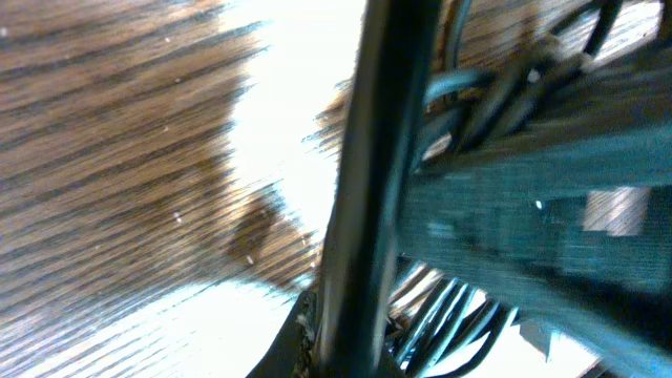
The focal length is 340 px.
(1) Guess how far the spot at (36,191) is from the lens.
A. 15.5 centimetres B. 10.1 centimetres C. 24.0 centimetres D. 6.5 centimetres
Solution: D
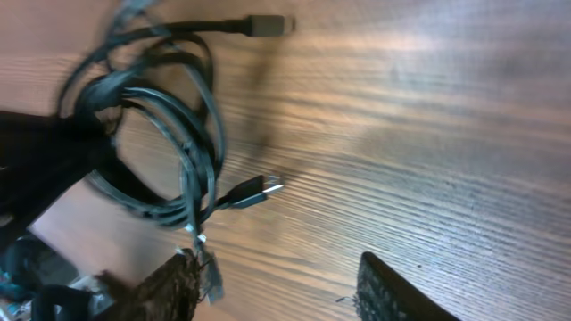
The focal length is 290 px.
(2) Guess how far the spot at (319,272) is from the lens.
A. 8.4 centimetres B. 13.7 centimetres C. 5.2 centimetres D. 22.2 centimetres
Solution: D
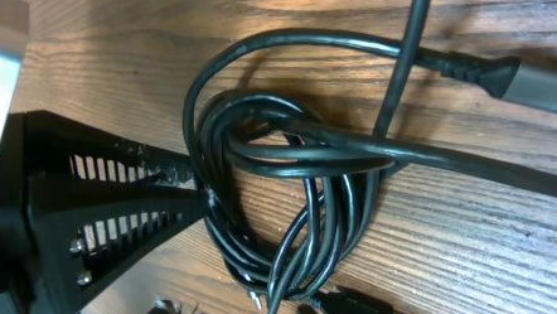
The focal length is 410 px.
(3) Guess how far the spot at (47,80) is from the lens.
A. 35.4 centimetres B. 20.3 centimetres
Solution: A
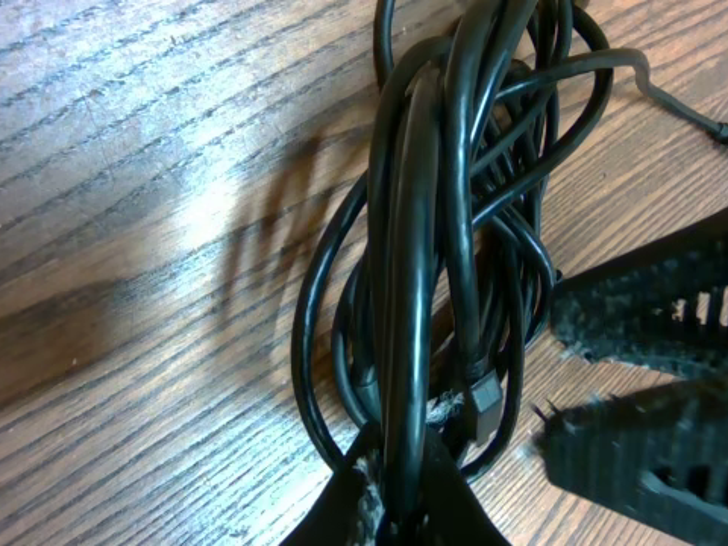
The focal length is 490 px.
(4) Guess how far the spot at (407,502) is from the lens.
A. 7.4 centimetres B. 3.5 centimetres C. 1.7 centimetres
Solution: A
